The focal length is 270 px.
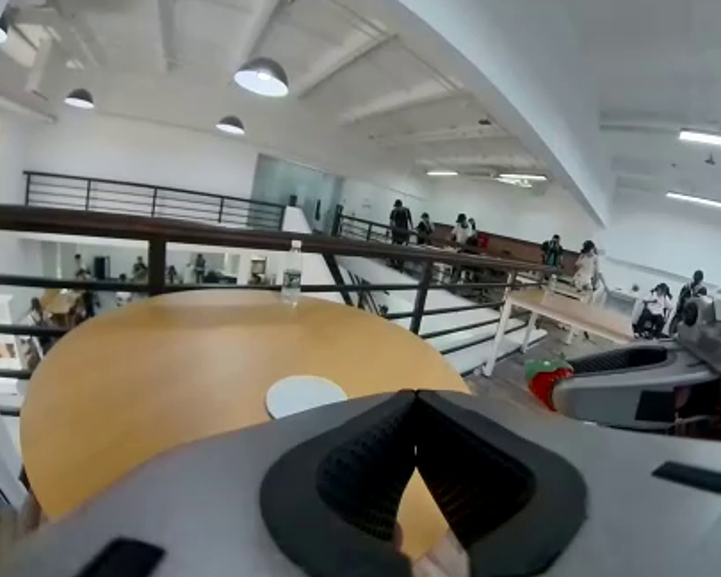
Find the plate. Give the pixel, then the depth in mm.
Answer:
[307, 394], 530 mm

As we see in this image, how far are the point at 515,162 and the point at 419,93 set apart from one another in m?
2.523

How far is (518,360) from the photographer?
7.902ft

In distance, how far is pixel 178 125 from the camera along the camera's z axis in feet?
12.938

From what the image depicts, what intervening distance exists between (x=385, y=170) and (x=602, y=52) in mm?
5056

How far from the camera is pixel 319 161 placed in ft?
18.406

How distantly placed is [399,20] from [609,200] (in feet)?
18.431

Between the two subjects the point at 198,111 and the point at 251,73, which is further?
the point at 198,111

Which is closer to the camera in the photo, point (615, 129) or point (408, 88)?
point (615, 129)

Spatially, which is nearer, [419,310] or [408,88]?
[419,310]

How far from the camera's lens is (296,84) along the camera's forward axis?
4.257 meters

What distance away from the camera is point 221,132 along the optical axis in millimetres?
4398

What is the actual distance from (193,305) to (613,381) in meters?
0.970

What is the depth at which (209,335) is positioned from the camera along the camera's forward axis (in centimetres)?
67.8

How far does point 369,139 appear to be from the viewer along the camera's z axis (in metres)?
5.878

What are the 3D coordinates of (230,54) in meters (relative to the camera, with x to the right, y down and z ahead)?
(-2.200, -3.505, 3.206)

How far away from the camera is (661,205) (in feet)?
10.654

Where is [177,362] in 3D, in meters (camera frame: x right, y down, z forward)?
(-0.400, 0.164, 0.547)
